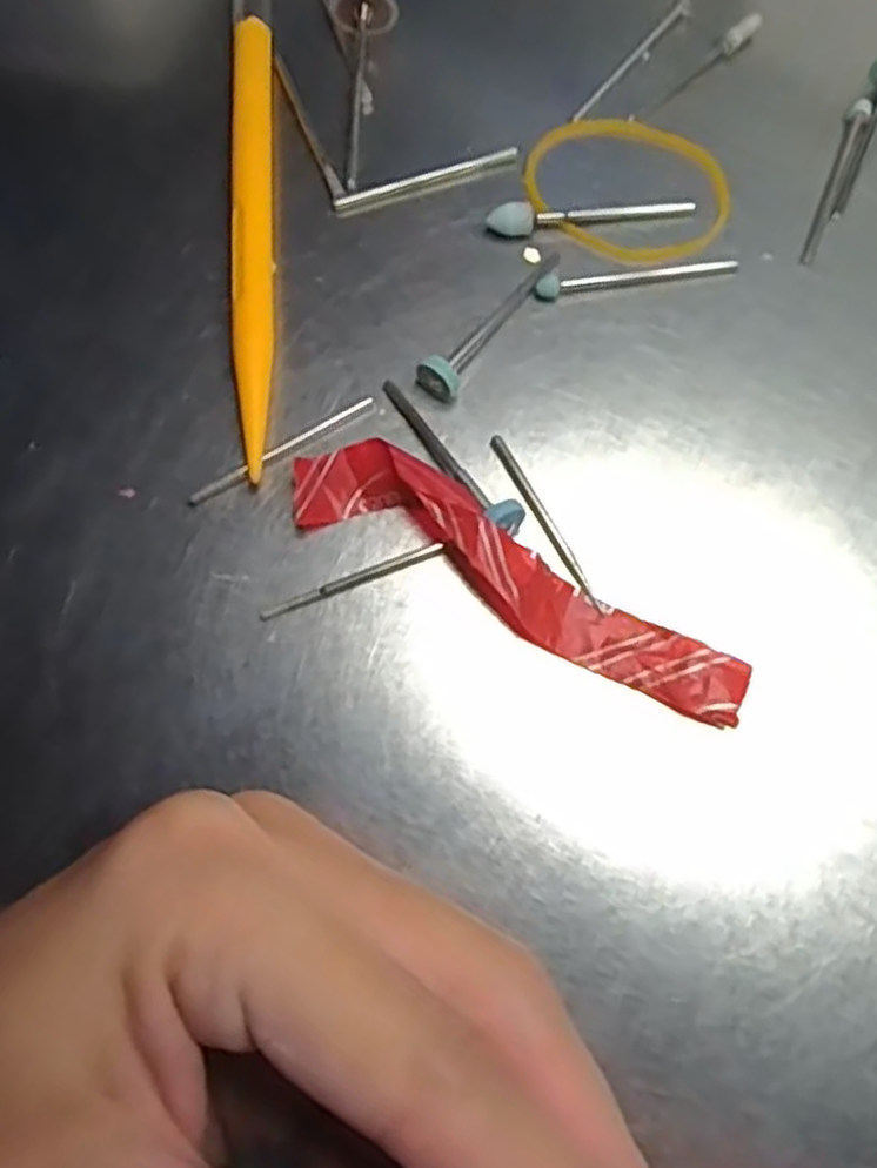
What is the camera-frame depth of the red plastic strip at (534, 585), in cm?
17.7
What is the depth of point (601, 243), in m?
0.204
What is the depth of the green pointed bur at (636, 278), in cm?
20.0
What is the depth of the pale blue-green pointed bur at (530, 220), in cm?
20.3
